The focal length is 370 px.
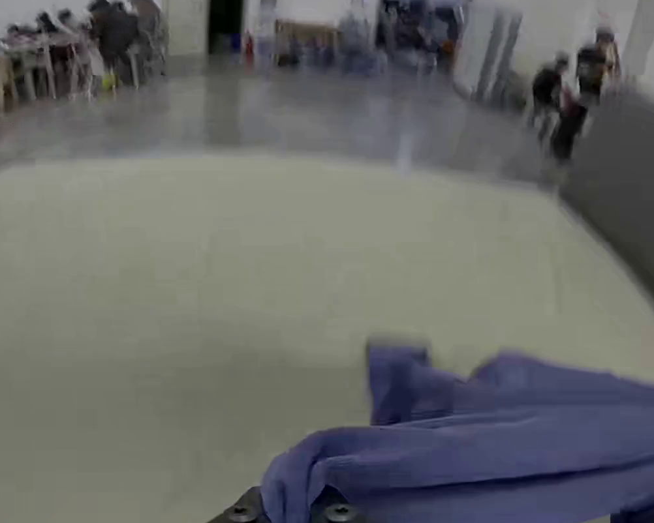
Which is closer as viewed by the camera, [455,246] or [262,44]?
[455,246]

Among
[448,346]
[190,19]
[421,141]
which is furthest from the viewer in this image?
[190,19]

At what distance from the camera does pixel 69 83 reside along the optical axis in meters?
3.83

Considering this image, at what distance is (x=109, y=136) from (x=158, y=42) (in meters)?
2.54

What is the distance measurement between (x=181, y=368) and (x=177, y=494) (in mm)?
167

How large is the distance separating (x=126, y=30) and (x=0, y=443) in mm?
4579

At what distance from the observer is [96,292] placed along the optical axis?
51.5 centimetres

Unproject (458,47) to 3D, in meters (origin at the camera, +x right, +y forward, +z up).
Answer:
(2.489, 6.082, 4.048)

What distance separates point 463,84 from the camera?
603.0cm

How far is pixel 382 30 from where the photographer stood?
20.086ft

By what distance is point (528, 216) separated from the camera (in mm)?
993

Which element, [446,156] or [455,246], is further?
[446,156]

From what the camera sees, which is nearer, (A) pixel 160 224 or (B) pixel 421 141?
(A) pixel 160 224

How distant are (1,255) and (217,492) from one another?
2.123 ft

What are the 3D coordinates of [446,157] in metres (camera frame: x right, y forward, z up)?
(1.038, 3.112, 0.926)

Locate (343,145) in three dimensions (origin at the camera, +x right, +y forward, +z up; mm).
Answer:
(142, 2885, 926)

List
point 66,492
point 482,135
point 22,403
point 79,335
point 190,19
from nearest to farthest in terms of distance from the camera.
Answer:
point 66,492 → point 22,403 → point 79,335 → point 482,135 → point 190,19

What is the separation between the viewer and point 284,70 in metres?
5.25

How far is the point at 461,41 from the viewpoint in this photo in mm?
5942

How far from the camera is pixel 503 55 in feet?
17.01

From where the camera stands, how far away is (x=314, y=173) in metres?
0.95

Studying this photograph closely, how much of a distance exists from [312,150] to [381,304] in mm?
2283

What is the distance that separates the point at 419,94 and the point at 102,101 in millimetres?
4263
